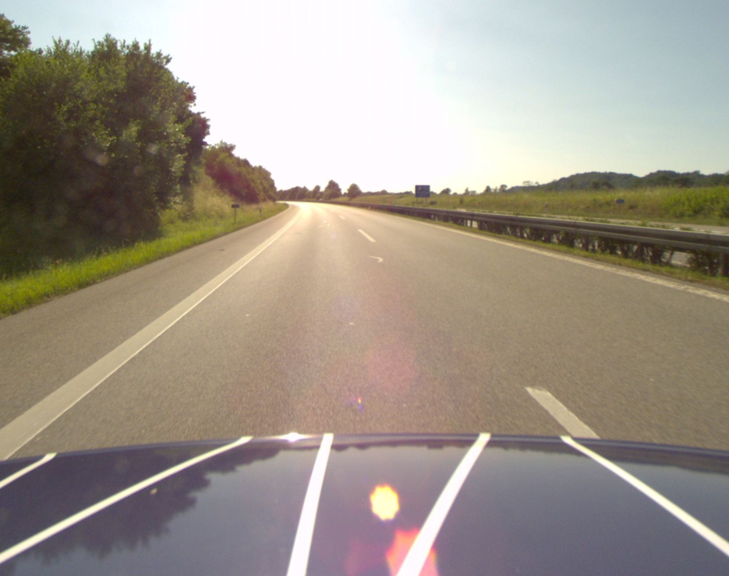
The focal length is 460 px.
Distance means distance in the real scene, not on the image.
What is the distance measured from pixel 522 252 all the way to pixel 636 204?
1169 inches

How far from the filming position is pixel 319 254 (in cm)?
1341

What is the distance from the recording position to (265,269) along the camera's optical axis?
10948mm

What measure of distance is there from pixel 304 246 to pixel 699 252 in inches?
419

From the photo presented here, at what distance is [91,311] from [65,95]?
11.8 metres

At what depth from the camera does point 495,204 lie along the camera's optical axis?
61557 mm

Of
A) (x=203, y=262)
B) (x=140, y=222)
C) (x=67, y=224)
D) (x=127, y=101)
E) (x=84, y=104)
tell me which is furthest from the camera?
(x=140, y=222)

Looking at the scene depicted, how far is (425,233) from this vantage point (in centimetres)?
1943

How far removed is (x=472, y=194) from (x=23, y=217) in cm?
7147

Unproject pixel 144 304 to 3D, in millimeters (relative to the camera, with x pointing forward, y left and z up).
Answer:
(7618, 3696, -257)

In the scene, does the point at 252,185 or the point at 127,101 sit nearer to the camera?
the point at 127,101

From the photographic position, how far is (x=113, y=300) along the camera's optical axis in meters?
7.81

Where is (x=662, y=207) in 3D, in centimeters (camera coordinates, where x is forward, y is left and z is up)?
(3346, -2055, 578)

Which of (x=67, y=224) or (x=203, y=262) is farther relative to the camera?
(x=67, y=224)

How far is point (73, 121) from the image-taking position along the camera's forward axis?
48.0 feet

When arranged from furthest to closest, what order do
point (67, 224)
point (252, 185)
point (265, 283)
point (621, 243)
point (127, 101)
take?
1. point (252, 185)
2. point (127, 101)
3. point (67, 224)
4. point (621, 243)
5. point (265, 283)

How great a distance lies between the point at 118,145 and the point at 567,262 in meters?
14.7

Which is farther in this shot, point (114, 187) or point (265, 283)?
point (114, 187)

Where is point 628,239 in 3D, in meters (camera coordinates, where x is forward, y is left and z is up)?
(9.95, -5.35, 1.06)

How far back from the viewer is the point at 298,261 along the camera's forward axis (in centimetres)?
1212

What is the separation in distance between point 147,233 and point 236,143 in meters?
48.0

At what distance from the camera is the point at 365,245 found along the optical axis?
15.6 m

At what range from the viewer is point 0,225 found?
12.4 m
